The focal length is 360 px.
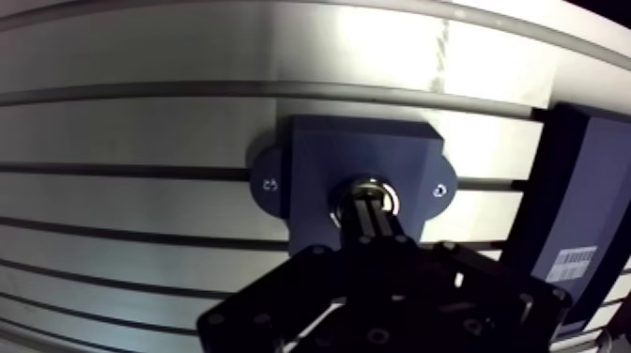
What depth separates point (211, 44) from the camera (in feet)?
0.548

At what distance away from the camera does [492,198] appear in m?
0.213

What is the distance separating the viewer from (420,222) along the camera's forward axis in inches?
7.47

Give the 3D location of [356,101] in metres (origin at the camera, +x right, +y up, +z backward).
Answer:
(0.029, 0.041, -0.185)

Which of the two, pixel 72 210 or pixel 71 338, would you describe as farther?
pixel 71 338

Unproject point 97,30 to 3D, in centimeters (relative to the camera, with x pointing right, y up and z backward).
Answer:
(-11.0, 8.1, -15.9)

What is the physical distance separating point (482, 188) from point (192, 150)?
180 mm

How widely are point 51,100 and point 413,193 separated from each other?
0.220m

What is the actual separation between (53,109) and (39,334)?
27.7cm

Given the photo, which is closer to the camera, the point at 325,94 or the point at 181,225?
the point at 325,94

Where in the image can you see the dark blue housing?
[361,155]

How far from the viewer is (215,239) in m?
0.231

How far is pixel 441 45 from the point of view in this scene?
0.168m

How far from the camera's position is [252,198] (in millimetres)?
211

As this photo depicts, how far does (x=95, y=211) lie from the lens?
0.214m

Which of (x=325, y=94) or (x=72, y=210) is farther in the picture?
(x=72, y=210)

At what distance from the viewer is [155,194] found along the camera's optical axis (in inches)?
8.23

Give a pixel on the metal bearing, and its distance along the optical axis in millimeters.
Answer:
(389, 195), 177 millimeters

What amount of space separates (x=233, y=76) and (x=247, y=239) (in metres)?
0.108
